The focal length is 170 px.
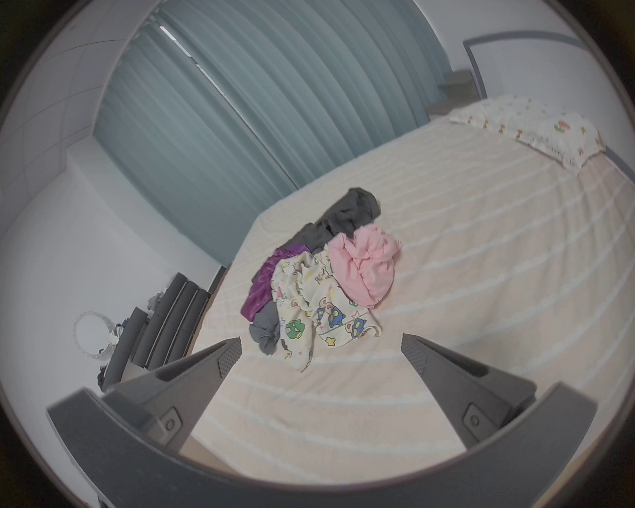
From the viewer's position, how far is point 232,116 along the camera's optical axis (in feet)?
3.42

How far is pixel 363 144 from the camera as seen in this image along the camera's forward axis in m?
1.19

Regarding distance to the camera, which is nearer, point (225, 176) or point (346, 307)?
point (346, 307)

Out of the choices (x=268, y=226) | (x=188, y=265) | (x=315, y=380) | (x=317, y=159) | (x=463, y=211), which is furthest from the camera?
(x=188, y=265)

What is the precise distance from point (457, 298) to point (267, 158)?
1.53 meters

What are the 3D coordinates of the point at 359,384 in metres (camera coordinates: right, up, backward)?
(0.072, -0.222, -0.244)

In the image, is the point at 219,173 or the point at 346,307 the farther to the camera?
the point at 219,173

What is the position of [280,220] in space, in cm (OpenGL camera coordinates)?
(-22.2, 20.2, -100.1)

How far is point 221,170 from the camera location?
1.36 metres

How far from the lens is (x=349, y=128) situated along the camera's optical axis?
1108mm

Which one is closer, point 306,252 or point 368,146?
point 306,252

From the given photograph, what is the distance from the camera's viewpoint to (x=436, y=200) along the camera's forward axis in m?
0.41

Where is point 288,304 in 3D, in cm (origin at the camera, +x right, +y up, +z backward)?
(-7.1, -12.2, -40.4)

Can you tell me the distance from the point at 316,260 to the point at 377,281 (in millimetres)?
164

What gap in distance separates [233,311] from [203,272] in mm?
1879

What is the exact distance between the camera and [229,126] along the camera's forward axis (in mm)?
1095

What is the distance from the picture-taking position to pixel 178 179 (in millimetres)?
1398

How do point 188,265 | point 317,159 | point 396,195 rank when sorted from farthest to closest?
point 188,265 > point 317,159 > point 396,195

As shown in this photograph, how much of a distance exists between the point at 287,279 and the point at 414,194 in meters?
0.46

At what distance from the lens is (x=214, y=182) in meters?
1.44

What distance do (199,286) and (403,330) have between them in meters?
2.43

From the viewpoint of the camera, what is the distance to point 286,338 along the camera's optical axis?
0.36 meters

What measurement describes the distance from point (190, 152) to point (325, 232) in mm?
1682
